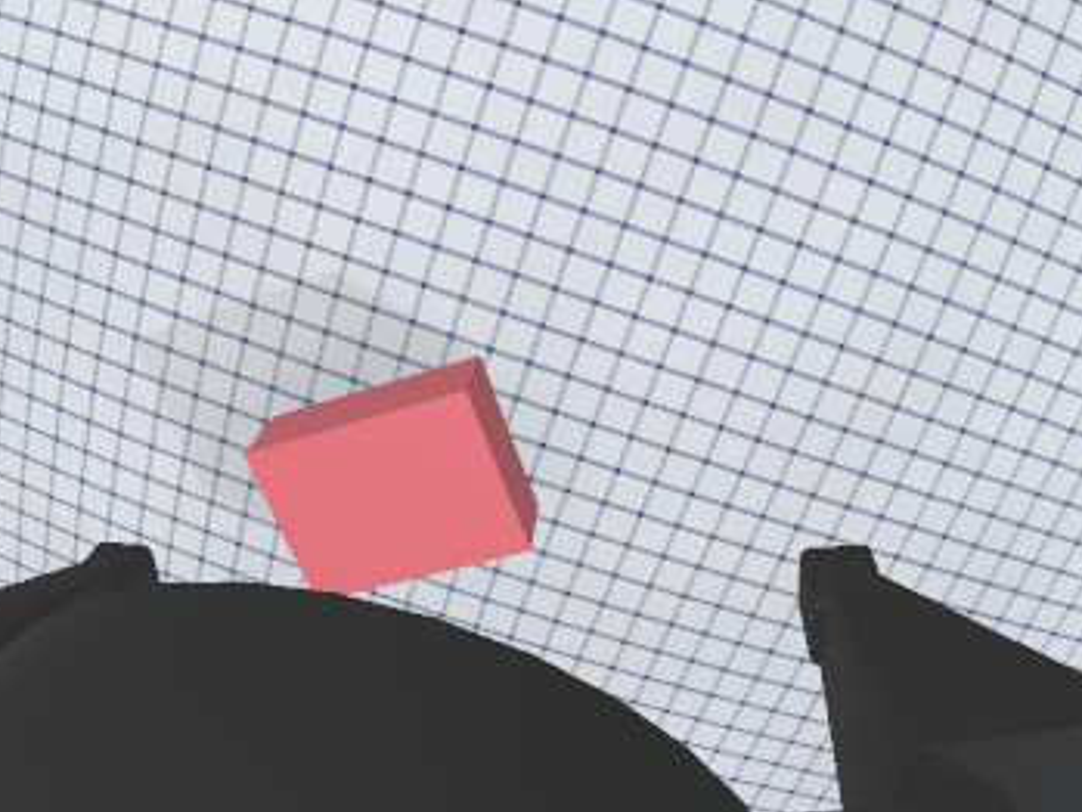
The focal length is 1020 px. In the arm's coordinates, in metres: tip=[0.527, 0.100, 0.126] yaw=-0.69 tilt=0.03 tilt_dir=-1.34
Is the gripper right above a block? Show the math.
Block: at (398, 481)
Spot straight below the gripper: (525, 343)
Gap right in the picture ≈ -0.029 m
Gap up in the picture ≈ -0.025 m
Picture right, in the arm's axes = (cos(yaw), sin(yaw)) = (cos(-0.69), sin(-0.69)) = (0.771, -0.637)
Picture up, in the arm's axes = (-sin(yaw), cos(yaw)) = (0.637, 0.771)
Move = gap right × picture right + gap up × picture up = -0.029 × (0.771, -0.637) + (-0.025) × (0.637, 0.771) = (-0.038, -0.001) m
Goal = tip + move = (0.527, 0.100) + (-0.038, -0.001) = (0.489, 0.099) m
Length of the move = √((-0.038)² + (-0.001)²) = 0.038 m
Lined up (within 0.02 m)? 0.038 ≥ 0.02, so no
